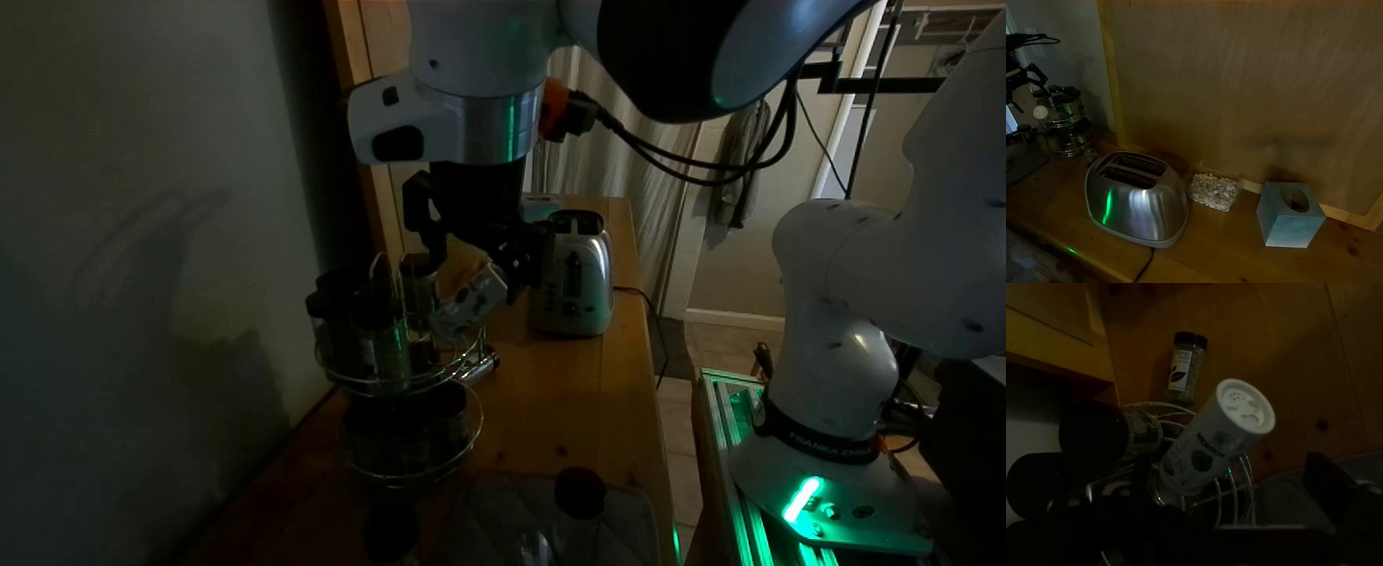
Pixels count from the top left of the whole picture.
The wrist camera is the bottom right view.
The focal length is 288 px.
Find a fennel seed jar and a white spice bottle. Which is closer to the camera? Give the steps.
Fennel seed jar: at (1187, 367), depth ~ 36.6 cm
White spice bottle: at (1205, 448), depth ~ 17.9 cm
Comparison: 17.9 < 36.6
Answer: white spice bottle
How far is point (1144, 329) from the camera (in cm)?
42.7
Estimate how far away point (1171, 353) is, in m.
0.41
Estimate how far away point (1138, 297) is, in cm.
43.1
